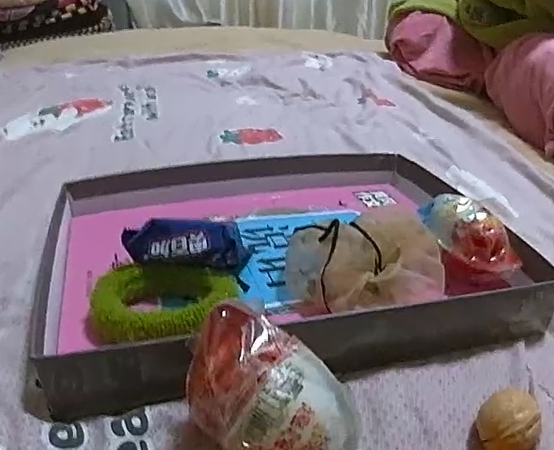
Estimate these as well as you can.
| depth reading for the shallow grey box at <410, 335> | 23.7 centimetres. |
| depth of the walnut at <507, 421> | 18.9 centimetres. |
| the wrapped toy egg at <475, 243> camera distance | 28.3 centimetres. |
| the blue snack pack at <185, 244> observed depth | 26.3 centimetres. |
